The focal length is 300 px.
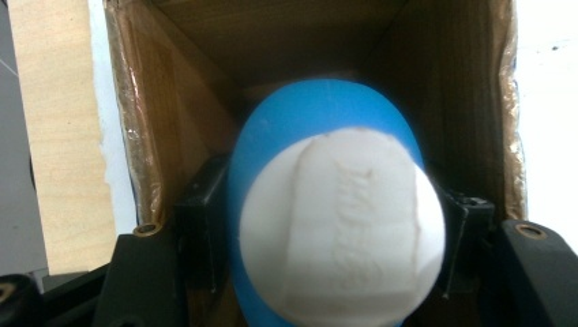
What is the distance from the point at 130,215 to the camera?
0.26 meters

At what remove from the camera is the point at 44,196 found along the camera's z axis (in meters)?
0.27

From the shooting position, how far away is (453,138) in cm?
8.8

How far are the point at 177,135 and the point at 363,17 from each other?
0.09 m

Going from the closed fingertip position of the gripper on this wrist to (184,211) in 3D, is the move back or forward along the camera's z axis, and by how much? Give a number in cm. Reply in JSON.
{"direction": "back", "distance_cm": 4.6}

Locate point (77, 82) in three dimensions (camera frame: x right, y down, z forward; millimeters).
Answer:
(-192, -74, 266)

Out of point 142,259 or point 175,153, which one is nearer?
point 142,259

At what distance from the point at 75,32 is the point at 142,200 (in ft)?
0.92

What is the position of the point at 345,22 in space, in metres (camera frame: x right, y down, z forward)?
(0.025, -0.063, 0.130)

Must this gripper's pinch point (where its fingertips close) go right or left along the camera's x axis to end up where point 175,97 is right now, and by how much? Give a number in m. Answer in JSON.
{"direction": "left", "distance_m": 0.049}

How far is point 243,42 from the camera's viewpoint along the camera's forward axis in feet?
0.44

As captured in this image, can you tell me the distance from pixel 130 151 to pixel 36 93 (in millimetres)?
278

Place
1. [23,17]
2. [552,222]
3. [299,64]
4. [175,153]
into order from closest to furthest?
[175,153] < [299,64] < [552,222] < [23,17]

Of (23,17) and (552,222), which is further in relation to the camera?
(23,17)

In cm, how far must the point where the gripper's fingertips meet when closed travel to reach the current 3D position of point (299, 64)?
9.9

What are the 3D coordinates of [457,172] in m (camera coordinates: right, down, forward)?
(0.046, 0.002, 0.081)

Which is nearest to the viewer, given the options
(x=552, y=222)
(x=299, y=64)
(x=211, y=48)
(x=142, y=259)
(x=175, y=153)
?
(x=142, y=259)

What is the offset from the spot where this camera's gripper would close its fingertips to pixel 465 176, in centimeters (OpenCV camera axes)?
(3.7, -0.4, -3.6)

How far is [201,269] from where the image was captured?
2.86 inches

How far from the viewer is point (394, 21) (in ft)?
0.44

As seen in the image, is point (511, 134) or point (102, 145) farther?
point (102, 145)

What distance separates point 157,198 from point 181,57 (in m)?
0.06

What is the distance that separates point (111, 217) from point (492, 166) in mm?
289

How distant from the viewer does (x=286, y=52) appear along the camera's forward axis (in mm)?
158

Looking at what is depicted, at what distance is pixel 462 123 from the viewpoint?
89mm

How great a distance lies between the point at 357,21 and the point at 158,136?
9.8cm

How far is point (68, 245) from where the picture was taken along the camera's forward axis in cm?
27.1
